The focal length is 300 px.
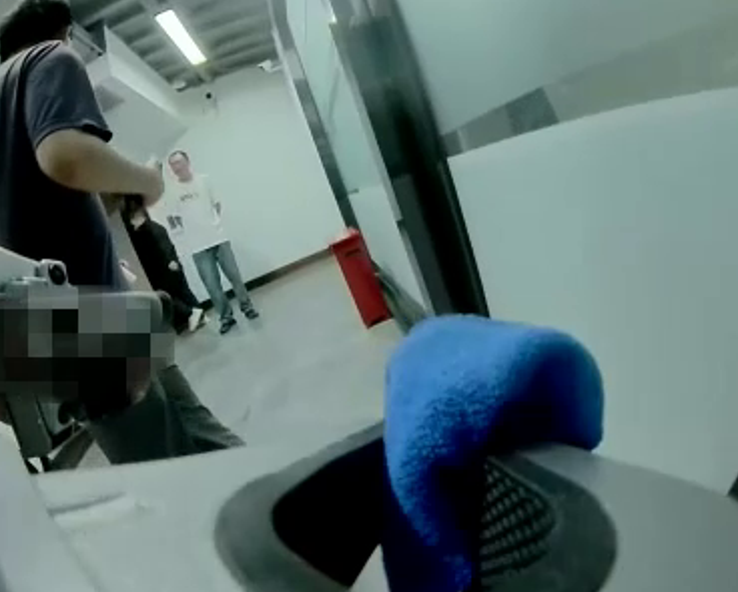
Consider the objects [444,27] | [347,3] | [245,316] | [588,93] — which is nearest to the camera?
[588,93]

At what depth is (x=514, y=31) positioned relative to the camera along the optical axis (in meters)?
0.252

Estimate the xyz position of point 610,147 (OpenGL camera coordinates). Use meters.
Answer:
(0.232, 0.144, -0.215)

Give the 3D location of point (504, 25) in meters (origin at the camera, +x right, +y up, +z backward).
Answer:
(0.152, 0.330, -0.260)

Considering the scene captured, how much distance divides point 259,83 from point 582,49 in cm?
469.5

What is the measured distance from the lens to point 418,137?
2.007 ft

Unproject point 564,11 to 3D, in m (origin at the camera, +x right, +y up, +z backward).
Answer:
(0.178, 0.278, -0.180)

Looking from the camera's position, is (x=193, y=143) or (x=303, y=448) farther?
(x=193, y=143)

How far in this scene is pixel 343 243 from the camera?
179.4 centimetres

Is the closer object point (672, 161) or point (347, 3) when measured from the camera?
point (672, 161)

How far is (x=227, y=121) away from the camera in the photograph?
12.382ft

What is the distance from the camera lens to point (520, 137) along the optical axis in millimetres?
335

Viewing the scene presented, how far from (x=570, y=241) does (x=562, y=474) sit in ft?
1.182

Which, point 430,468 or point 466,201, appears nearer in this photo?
point 430,468

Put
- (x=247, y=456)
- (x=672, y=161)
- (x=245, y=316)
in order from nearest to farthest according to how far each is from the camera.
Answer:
(x=247, y=456) → (x=672, y=161) → (x=245, y=316)

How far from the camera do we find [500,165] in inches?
15.91

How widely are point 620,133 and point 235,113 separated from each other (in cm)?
477.6

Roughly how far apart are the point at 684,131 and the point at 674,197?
0.195 ft

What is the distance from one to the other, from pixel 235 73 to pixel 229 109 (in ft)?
1.764

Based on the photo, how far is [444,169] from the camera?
1.902 feet

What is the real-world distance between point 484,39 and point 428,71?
7.72 inches

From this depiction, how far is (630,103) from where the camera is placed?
17.2 cm

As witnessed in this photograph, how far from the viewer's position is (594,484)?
5.2 centimetres
